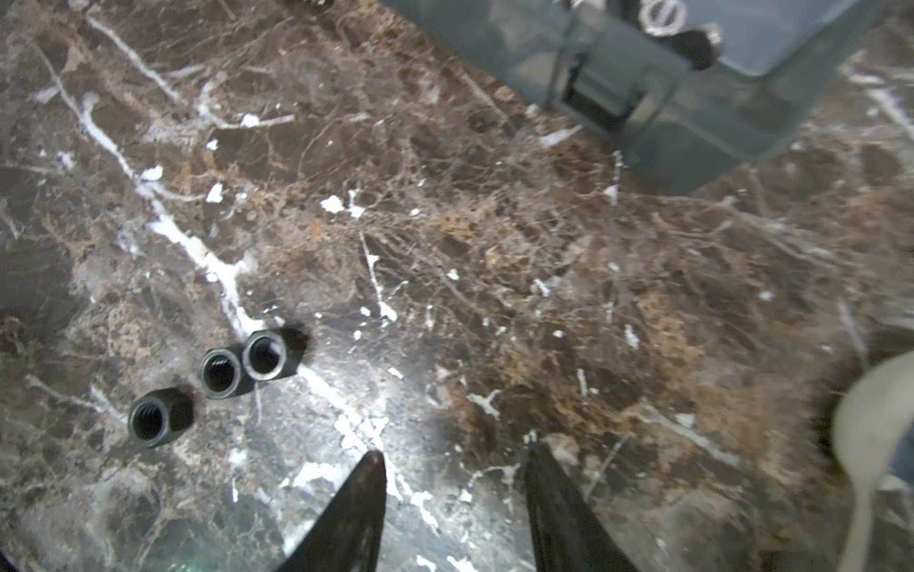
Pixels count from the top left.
<question>Does the grey organizer box @ (696, 80) have to shift right or left so it's in the horizontal middle of the photo?</question>
<answer>left</answer>
<question>Is the black hex nut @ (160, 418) positioned on the left of my jaws? (Y/N)</question>
<answer>Y</answer>
<question>Is the grey organizer box @ (696, 80) located up or down from the black hex nut, as seen in the picture?</question>
<answer>up</answer>
<question>Is the grey organizer box @ (696, 80) supposed to come closer to the camera or go farther from the camera to get to the black hex nut?</question>
<answer>farther</answer>
